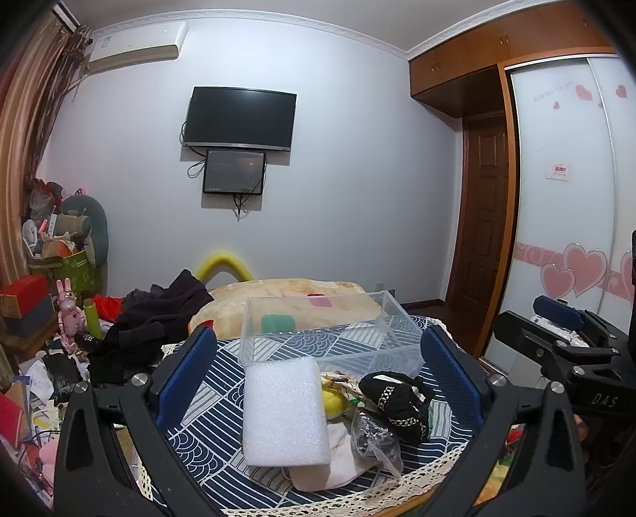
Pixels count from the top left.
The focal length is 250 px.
<question>In this picture, how far from the camera is the point at <478, 267>, in inches? Number only.</question>
<answer>75.3</answer>
<question>Which of the two, the white foam block seen at <285, 411> or the point at <231, 112>, is further from the camera?</question>
<answer>point at <231, 112></answer>
<question>How far off is the blue-and-white patterned cloth seen at <207, 435> from whoever took this picture, in inches? Number only.</question>
<answer>8.3</answer>
<question>How far off is the point at <257, 131> from whoever took this picture, in inches? Number only.</question>
<answer>55.6</answer>
<question>Camera-to-point at <197, 284> range, in inches? Number only.</question>
<answer>35.0</answer>
